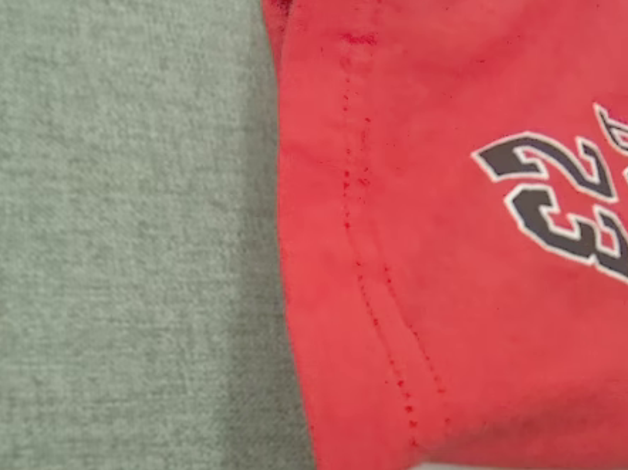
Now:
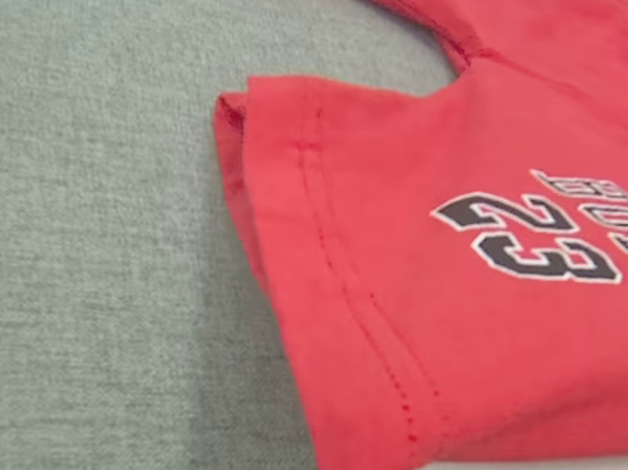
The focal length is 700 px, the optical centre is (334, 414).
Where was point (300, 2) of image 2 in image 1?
out of view
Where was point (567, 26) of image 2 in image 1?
out of view
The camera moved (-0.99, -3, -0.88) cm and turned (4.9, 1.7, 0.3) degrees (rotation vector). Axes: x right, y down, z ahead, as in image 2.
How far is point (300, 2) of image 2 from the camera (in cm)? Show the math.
Match in image 1: out of view, so can't triangulate
Depth by eye ≈ 21.1 cm
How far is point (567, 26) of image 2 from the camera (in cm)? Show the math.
Match in image 1: out of view, so can't triangulate
Depth by eye ≈ 25.4 cm
